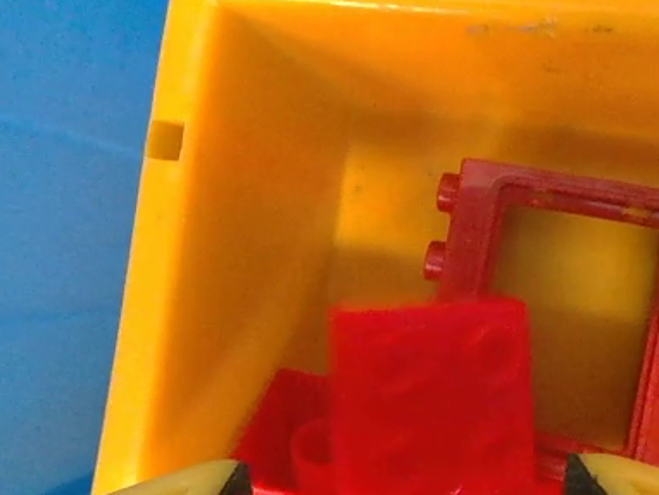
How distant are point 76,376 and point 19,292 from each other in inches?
1.09

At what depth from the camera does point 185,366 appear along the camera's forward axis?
4.90 inches

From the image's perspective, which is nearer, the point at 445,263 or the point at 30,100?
the point at 30,100

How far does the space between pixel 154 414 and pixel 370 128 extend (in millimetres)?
93

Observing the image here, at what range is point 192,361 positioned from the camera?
126 mm

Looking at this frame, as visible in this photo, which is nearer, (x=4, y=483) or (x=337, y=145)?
(x=4, y=483)

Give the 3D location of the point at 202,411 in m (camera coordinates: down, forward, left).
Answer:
(0.031, 0.132, 0.024)

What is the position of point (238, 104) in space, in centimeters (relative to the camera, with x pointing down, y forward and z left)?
(-2.6, 12.6, 1.6)

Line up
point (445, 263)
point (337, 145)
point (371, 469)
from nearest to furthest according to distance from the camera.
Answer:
point (371, 469) → point (445, 263) → point (337, 145)

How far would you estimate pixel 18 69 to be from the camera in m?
0.12

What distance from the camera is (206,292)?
0.414 feet

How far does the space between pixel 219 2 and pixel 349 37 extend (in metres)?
0.02

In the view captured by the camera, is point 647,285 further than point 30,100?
Yes

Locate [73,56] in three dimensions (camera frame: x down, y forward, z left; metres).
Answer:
(-0.037, 0.133, 0.049)

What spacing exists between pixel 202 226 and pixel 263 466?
0.165 feet

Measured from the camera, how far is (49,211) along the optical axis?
132 millimetres

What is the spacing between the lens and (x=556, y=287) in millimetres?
163

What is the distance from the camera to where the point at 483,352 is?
0.11 m

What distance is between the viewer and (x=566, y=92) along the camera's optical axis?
12.7cm

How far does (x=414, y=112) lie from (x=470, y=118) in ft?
0.04

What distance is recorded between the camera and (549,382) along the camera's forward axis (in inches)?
6.41

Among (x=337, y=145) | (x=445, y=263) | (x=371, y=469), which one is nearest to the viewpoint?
(x=371, y=469)
